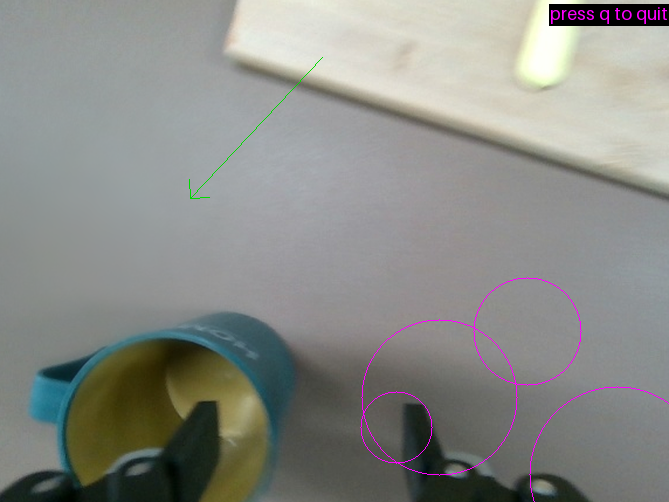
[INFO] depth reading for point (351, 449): 26.8 centimeters
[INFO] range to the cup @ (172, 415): 26.0 centimeters
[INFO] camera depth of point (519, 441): 26.5 centimeters
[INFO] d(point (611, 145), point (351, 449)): 23.4 centimeters
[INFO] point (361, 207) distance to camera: 27.2 centimeters
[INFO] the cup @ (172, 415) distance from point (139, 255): 9.6 centimeters
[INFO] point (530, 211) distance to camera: 27.0 centimeters
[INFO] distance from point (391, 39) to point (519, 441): 24.8 centimeters
